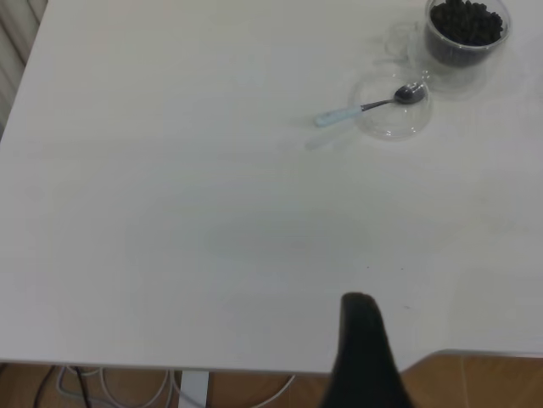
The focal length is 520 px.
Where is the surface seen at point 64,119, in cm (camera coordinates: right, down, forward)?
(-22.4, -9.5, 55.1)

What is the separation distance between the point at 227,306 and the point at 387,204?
0.18 meters

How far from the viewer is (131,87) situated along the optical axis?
22.43 inches

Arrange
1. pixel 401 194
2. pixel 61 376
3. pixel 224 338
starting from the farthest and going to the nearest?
pixel 61 376 > pixel 401 194 > pixel 224 338

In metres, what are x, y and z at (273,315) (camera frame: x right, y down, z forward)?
(-0.003, 0.094, 0.463)

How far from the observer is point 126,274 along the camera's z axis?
1.568ft

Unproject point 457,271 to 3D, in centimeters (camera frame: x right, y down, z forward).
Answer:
(16.6, 5.7, 48.3)

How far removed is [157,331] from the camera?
1.495 feet

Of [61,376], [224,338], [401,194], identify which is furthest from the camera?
[61,376]

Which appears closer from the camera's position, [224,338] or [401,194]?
[224,338]

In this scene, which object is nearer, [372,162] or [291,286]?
[291,286]

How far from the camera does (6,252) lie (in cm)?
48.6

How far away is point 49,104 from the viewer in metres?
0.56

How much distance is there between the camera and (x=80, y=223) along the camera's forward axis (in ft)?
1.64

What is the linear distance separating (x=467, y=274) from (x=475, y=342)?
61mm

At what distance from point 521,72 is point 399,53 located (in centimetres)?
13.6

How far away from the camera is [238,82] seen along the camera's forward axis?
1.885ft

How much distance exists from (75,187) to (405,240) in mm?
326

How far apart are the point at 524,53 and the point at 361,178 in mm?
254

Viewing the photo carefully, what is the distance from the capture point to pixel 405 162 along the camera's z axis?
53.3cm

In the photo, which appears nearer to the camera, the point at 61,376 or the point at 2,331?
the point at 2,331

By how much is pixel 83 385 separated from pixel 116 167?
41.99 inches

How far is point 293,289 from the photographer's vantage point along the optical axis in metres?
0.47
